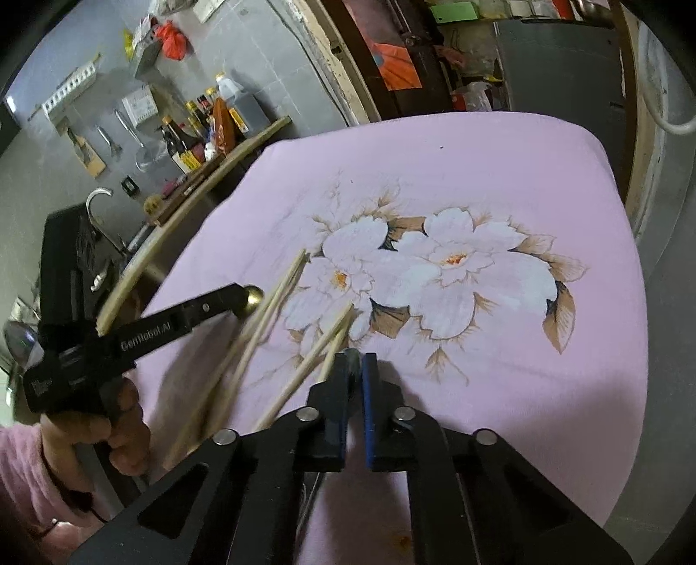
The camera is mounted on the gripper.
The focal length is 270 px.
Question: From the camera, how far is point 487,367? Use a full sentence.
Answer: From the lens, point 487,367 is about 10.0 centimetres away.

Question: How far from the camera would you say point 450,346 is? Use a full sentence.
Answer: The distance between the lens and point 450,346 is 11.3 centimetres.

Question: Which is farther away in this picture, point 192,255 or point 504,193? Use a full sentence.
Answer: Looking at point 192,255 and point 504,193, the one further back is point 192,255.

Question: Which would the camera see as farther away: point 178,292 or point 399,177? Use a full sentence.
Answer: When point 178,292 and point 399,177 are compared by camera distance, the farther is point 178,292.

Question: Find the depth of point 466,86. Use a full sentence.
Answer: Relative to the camera, point 466,86 sits at a depth of 100.8 centimetres.

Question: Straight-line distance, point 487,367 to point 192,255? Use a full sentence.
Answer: The 3D distance between point 487,367 and point 192,255 comes to 35.2 centimetres.

